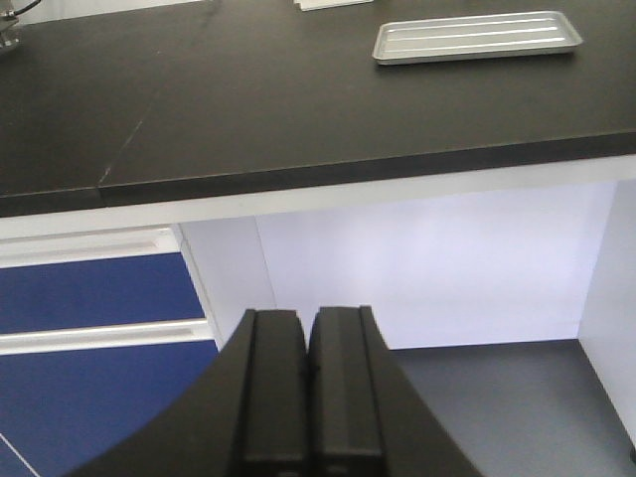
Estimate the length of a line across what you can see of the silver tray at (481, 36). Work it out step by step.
Actual size ≈ 24.1 cm
Edges: (376, 44), (574, 30)
Size in pixels = √((574 - 376)² + (44 - 30)²) = 198 px
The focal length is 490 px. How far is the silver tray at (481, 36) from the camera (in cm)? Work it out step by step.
Depth = focal length · actual size / size in pixels = 490 · 24.1 / 198 = 59.6 cm
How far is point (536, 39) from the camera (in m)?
0.614
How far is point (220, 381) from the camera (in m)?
0.089
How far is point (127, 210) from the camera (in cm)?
49.0
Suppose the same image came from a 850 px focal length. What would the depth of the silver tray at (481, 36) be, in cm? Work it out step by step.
Depth = focal length · actual size / size in pixels = 850 · 24.1 / 198 = 103.5 cm
